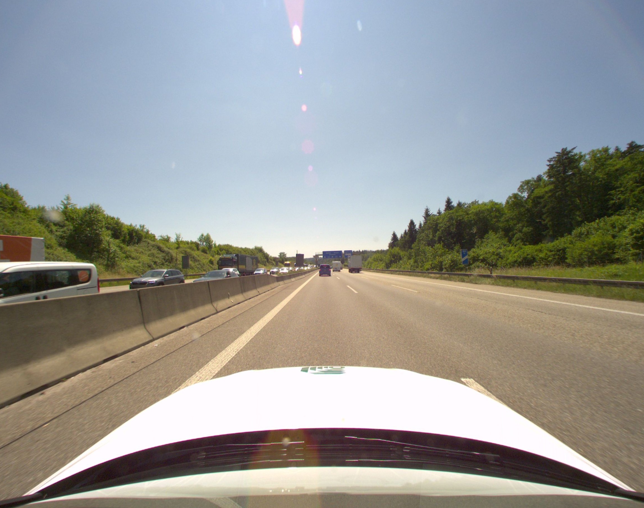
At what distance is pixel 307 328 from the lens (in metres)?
6.68

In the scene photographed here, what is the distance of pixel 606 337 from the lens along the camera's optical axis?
5.52 meters

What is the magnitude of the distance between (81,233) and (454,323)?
4049 centimetres

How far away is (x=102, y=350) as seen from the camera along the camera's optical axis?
447cm

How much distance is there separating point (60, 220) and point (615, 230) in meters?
61.0

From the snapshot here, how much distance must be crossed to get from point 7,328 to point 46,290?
179 inches

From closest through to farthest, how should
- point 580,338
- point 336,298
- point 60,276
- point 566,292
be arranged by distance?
point 580,338
point 60,276
point 336,298
point 566,292

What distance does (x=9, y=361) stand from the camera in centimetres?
323

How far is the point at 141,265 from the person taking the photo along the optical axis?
3686 centimetres

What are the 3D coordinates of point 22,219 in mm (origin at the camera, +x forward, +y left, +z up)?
(27582, 30800, 3484)

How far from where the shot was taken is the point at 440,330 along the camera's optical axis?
249 inches

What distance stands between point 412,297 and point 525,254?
2874 centimetres

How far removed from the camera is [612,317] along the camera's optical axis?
7603mm

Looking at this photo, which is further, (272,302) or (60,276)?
(272,302)

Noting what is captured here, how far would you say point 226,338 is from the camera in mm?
5774

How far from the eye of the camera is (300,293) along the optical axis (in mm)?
15969

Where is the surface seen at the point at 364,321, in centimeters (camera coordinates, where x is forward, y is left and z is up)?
(743, -117, -185)

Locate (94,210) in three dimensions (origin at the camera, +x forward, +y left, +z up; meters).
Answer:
(33.21, 28.08, 5.26)

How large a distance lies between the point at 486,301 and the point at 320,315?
24.7 feet

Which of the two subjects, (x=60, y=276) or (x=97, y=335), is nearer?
(x=97, y=335)

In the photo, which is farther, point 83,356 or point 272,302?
point 272,302

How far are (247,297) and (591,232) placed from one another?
38.3 m

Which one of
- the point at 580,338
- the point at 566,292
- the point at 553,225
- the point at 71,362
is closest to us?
the point at 71,362
